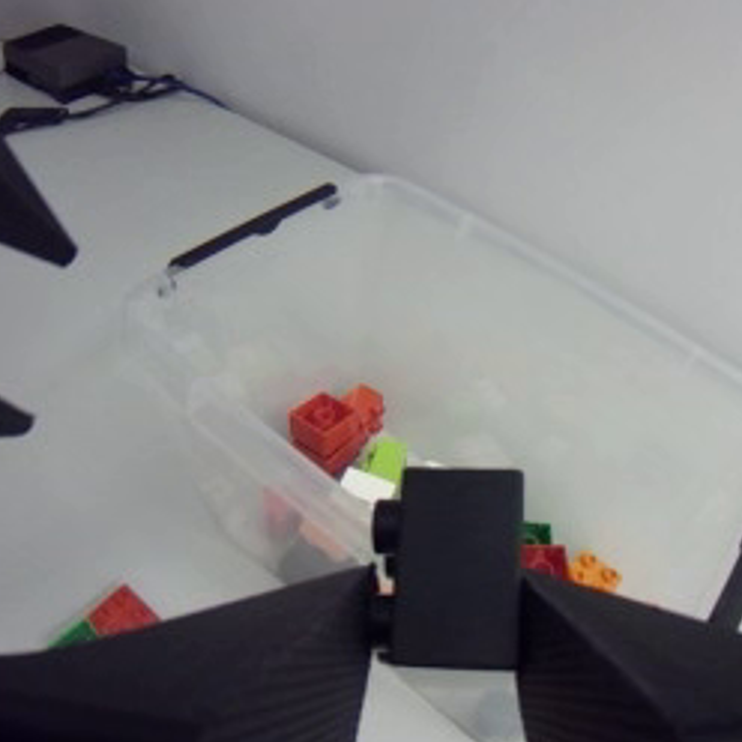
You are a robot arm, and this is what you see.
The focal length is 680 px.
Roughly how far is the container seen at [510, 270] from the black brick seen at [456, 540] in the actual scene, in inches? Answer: 11 in
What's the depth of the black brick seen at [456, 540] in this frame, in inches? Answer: 4 in
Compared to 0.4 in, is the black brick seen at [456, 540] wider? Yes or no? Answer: yes
